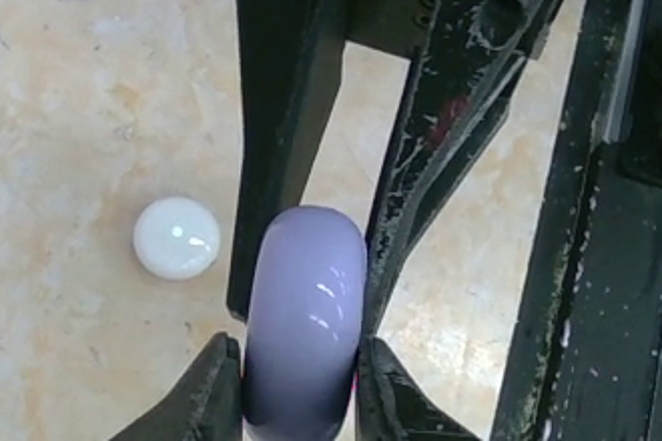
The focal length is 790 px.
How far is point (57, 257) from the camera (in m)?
0.450
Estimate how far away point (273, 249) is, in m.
0.139
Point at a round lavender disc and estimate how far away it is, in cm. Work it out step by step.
Location: (311, 267)
Endpoints: (247, 325), (360, 335)
Span in the image = sqrt((360 - 247)^2 + (335 - 325)^2) = 113 px
True span: about 2.0 cm
Distance from the camera = focal length * true span / span in the image = 790 * 2.0 / 113 = 14.0 cm
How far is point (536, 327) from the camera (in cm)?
48.6
